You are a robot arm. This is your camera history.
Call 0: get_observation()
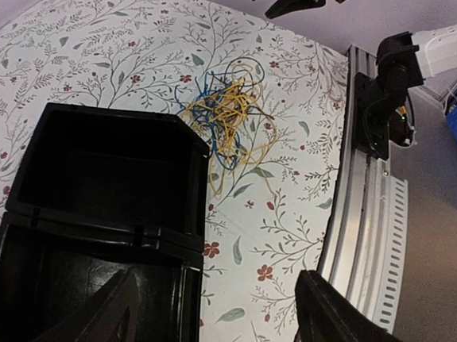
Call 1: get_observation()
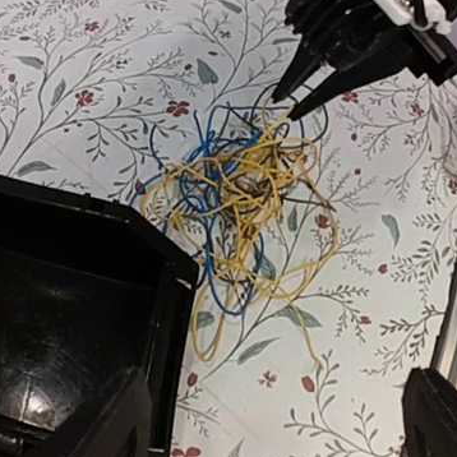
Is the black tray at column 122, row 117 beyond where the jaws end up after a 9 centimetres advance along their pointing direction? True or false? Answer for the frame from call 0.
true
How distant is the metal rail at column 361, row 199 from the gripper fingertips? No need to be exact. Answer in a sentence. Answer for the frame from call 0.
The Euclidean distance from the gripper fingertips to the metal rail at column 361, row 199 is 31 centimetres.
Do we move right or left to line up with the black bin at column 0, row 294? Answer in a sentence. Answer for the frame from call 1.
The lateral correction needed for the black bin at column 0, row 294 is to the left.
